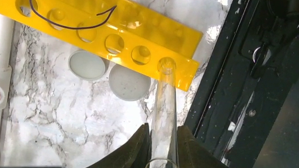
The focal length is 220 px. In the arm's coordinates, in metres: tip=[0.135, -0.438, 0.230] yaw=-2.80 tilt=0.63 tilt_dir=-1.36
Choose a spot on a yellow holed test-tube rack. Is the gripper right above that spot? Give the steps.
Yellow holed test-tube rack: at (66, 7)
Going straight down, the gripper lands at: (165, 131)
Gap right in the image: about -0.095 m
Gap up in the image: about 0.096 m
Image right, in the arm's axes = (cos(yaw), sin(yaw)) = (cos(-2.80), sin(-2.80)) = (-0.942, -0.335)
Image up, in the arm's axes = (-sin(yaw), cos(yaw)) = (0.335, -0.942)
Move = gap right * image right + gap up * image up = -0.095 * (-0.942, -0.335) + 0.096 * (0.335, -0.942) = (0.122, -0.059) m
Goal = tip + move = (0.135, -0.438) + (0.122, -0.059) = (0.257, -0.497) m
Length of the move = sqrt(0.122^2 + (-0.059)^2) = 0.136 m
Lined up (within 0.02 m)? 0.136 >= 0.02, so no
